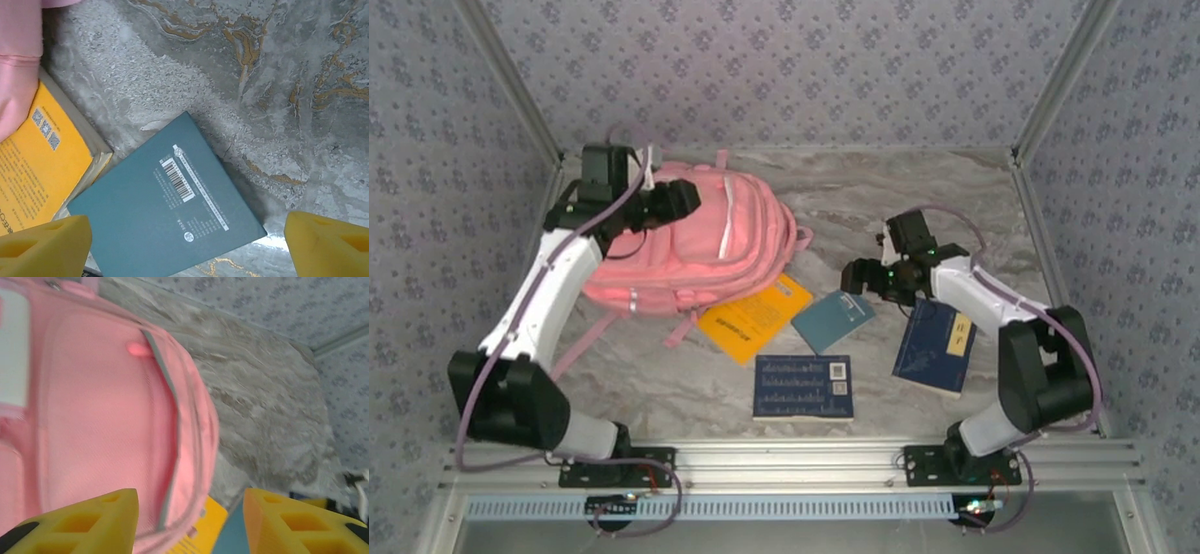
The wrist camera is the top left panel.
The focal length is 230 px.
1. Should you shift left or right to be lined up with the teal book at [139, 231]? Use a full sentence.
To line up with the teal book at [139, 231], the gripper must shift left.
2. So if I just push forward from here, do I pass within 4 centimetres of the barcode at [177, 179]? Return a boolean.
true
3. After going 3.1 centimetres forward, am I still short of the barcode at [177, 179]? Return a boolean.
true
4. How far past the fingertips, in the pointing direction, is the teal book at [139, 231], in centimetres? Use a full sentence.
To be level with the teal book at [139, 231], the gripper must still advance 5.3 centimetres.
